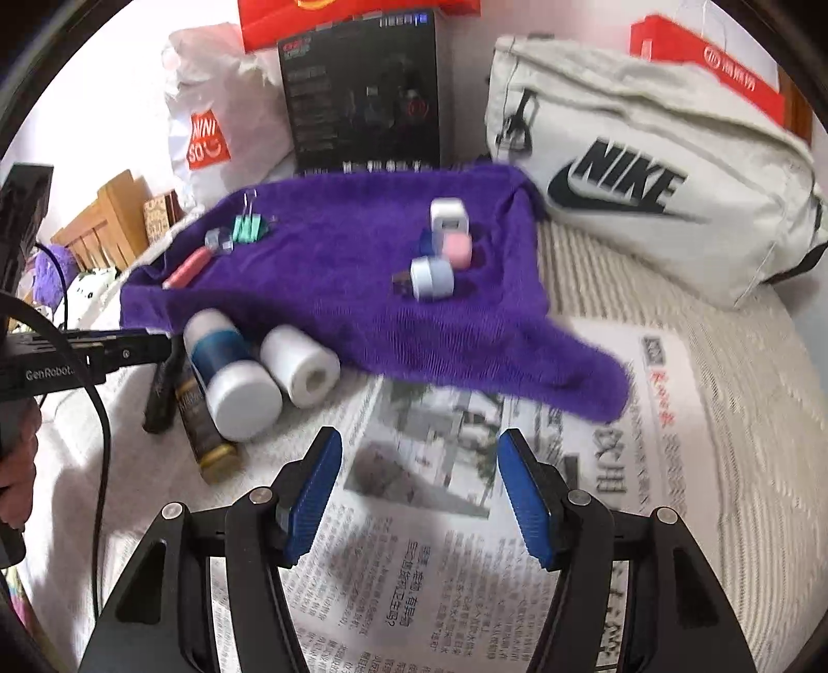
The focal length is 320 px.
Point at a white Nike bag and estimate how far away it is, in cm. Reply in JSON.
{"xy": [651, 157], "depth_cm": 16.5}
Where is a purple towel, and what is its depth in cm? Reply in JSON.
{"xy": [320, 272], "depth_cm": 22.2}
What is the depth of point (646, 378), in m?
0.141
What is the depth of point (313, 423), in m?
0.144
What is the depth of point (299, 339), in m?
0.143
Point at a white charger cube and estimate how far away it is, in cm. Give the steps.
Location: (449, 216)
Edges: (430, 215), (468, 215)
Size in pixels = 468 - 430 = 38 px
Real size ≈ 2.7 cm
Depth = focal length × real size / size in pixels = 320 × 2.7 / 38 = 22.7 cm
